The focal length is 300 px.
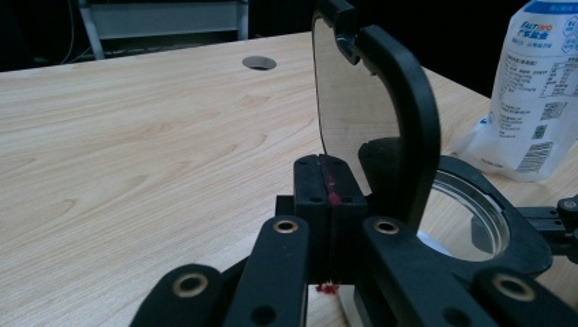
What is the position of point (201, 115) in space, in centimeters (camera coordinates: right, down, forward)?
(-9.3, -5.2, 31.3)

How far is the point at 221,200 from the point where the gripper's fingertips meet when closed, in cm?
13.4

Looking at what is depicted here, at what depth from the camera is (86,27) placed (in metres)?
1.26

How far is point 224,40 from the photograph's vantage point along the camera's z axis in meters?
1.64

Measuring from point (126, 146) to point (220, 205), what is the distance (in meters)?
0.11

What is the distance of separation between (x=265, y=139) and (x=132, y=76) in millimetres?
193

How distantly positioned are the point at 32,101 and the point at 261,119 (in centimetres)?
23.0

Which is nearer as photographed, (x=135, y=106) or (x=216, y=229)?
(x=216, y=229)

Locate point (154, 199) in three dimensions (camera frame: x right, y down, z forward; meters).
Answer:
(-0.102, 0.027, 0.223)

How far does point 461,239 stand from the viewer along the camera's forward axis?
0.23m

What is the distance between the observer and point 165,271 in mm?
183

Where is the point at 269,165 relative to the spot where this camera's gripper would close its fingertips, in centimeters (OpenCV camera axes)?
(-2.8, -0.6, 15.3)

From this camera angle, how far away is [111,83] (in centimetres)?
33.7

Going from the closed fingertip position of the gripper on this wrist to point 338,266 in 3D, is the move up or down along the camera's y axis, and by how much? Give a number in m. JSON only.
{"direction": "down", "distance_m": 0.021}

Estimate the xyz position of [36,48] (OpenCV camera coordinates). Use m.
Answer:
(-1.071, -0.489, 1.243)

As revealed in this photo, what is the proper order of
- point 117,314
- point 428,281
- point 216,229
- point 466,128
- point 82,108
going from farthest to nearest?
point 466,128 > point 82,108 > point 216,229 > point 117,314 > point 428,281

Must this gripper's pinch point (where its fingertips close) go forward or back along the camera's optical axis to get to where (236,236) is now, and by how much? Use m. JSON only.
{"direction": "forward", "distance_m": 0.095}

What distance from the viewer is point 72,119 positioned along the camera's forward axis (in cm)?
28.3

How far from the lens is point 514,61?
220 mm

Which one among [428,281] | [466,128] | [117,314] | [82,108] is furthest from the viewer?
[466,128]

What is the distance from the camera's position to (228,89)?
360 millimetres

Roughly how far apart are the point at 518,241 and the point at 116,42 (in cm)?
168.9

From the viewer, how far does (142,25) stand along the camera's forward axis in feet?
4.54

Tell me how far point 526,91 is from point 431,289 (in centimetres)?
24.4

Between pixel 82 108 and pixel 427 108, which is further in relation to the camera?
pixel 82 108

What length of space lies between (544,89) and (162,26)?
1576 millimetres
